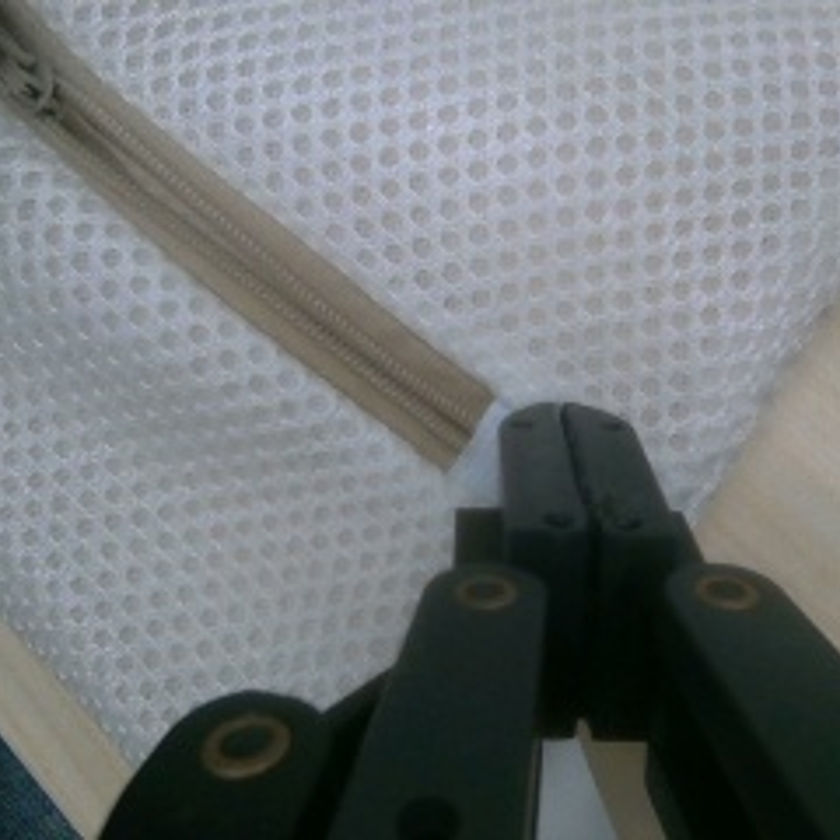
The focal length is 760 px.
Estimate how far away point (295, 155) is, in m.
0.119
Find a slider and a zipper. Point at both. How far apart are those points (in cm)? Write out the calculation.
Slider: at (12, 68), depth ≈ 12.2 cm
Zipper: at (257, 278), depth ≈ 11.7 cm
Gap across the image ≈ 5.4 cm
Depth gap = 12.2 − 11.7 = 0.5 cm
Total distance = √(gap across the image² + depth gap²) = √(5.4² + 0.5²) = 5.4 cm
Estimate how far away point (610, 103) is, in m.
0.118
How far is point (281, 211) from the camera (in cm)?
11.9
